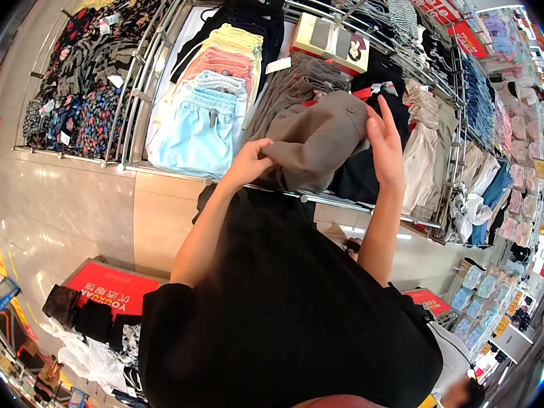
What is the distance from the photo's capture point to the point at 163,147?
54.6 centimetres

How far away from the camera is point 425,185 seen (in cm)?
85.1

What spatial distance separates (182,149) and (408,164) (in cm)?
91.1

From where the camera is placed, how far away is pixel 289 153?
39.6cm

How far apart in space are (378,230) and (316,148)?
0.196m

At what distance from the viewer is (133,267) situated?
4.315ft

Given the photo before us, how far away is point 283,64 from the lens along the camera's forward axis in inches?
22.43

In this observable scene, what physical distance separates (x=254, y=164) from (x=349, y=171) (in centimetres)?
43.6

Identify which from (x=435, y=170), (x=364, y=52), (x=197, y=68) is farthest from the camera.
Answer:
(x=435, y=170)

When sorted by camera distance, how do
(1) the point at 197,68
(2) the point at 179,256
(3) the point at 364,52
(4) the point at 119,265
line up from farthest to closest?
(4) the point at 119,265, (3) the point at 364,52, (1) the point at 197,68, (2) the point at 179,256

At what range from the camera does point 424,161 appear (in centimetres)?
78.4

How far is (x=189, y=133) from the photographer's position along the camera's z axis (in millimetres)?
576

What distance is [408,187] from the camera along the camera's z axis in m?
0.823

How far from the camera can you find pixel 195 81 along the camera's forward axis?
50.6cm

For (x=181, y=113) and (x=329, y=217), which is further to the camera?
(x=329, y=217)

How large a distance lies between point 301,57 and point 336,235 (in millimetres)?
1384

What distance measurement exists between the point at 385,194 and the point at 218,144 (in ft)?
1.598

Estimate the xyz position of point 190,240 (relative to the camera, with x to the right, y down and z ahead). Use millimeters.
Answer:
(-155, 69, 371)

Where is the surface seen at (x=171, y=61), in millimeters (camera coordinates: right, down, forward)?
(-364, -517, 559)

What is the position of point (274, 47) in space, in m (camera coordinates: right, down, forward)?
(0.010, -0.549, 0.582)

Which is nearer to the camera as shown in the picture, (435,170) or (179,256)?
(179,256)

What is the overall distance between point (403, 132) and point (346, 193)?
0.329 m
